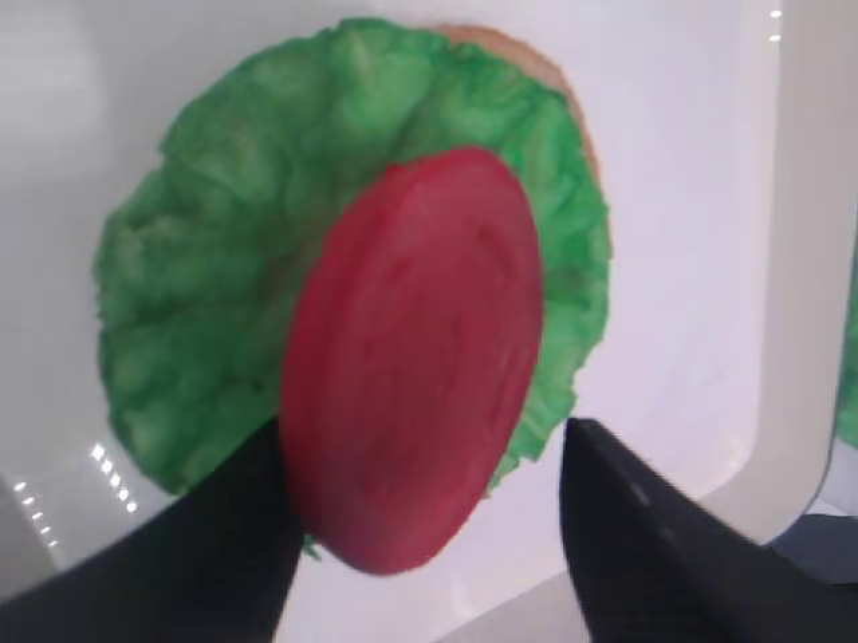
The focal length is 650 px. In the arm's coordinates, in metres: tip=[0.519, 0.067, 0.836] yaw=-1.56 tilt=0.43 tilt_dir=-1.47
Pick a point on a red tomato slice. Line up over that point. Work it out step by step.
Red tomato slice: pixel (417, 355)
Spot straight below the gripper: (436, 442)
Error right in the image ≈ -0.005 m
Error up in the image ≈ 0.020 m
Image right, in the arm's axes = (cos(yaw), sin(yaw)) = (cos(-1.56), sin(-1.56)) = (0.011, -1.000)
Image up, in the arm's axes = (-sin(yaw), cos(yaw)) = (1.000, 0.011)
Move = error right × image right + error up × image up = -0.005 × (0.011, -1.000) + 0.020 × (1.000, 0.011) = (0.020, 0.005) m
Target = tip + move = (0.519, 0.067) + (0.020, 0.005) = (0.539, 0.072) m
Length of the move = √(0.020² + 0.005²) = 0.021 m
Lined up before the move (within 0.02 m)? 0.021 ≥ 0.02, so no
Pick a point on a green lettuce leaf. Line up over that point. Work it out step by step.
Green lettuce leaf: pixel (215, 268)
Spot straight below the gripper: (436, 442)
Error right in the image ≈ -0.032 m
Error up in the image ≈ 0.029 m
Image right, in the arm's axes = (cos(yaw), sin(yaw)) = (cos(-1.56), sin(-1.56)) = (0.011, -1.000)
Image up, in the arm's axes = (-sin(yaw), cos(yaw)) = (1.000, 0.011)
Move = error right × image right + error up × image up = -0.032 × (0.011, -1.000) + 0.029 × (1.000, 0.011) = (0.029, 0.032) m
Target = tip + move = (0.519, 0.067) + (0.029, 0.032) = (0.548, 0.099) m
Length of the move = √(0.029² + 0.032²) = 0.043 m
Lined up before the move (within 0.02 m)? 0.043 ≥ 0.02, so no
